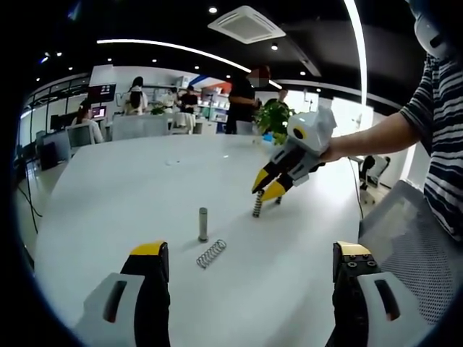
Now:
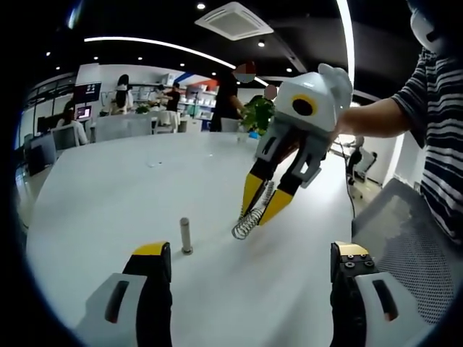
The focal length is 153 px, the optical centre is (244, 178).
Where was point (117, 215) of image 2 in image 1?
[137, 207]
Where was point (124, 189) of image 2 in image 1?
[143, 184]
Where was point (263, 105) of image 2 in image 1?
[277, 109]
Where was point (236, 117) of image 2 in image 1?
[250, 120]
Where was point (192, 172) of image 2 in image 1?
[208, 171]
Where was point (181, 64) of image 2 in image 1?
[196, 67]
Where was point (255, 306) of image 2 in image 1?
[262, 292]
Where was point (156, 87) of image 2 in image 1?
[171, 89]
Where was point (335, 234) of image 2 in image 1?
[343, 234]
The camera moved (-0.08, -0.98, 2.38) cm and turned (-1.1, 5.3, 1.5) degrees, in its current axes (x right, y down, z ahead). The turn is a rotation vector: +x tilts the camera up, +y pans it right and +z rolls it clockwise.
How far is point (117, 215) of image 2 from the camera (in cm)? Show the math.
In image 1: (137, 207)
Lens distortion: too large to triangulate
Estimated depth ≈ 20.1 cm
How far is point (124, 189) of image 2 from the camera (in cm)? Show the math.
In image 1: (143, 184)
Lens distortion: too large to triangulate
Estimated depth ≈ 27.7 cm
